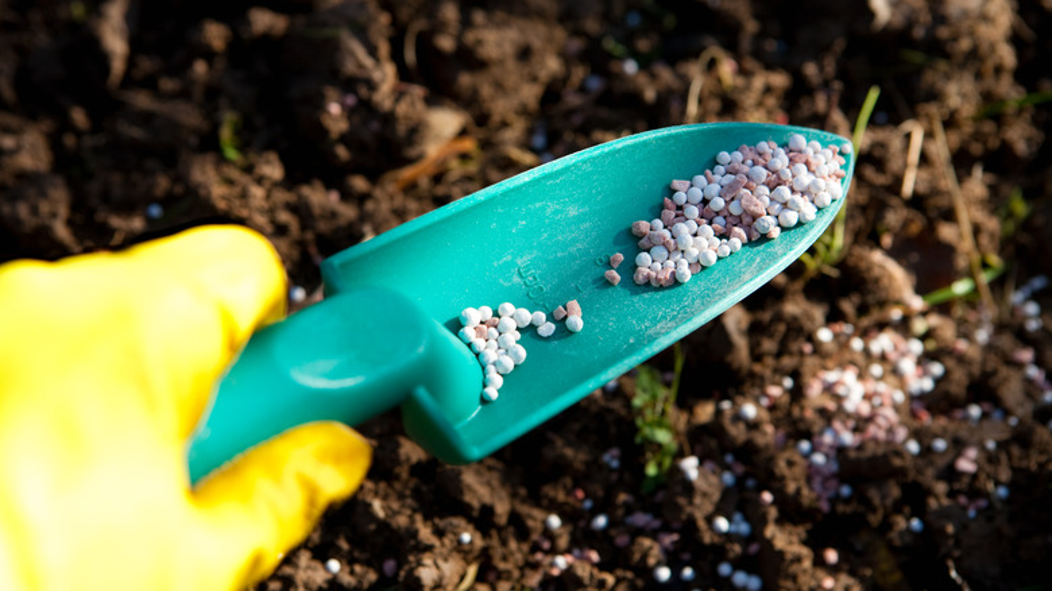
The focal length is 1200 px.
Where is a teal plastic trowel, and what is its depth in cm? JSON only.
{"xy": [491, 269], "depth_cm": 31.8}
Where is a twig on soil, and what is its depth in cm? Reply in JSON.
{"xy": [963, 217], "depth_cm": 39.5}
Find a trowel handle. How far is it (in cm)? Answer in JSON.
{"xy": [333, 374], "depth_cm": 26.8}
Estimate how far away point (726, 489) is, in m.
0.342
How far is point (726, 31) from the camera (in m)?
0.417
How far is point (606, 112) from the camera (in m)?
0.395
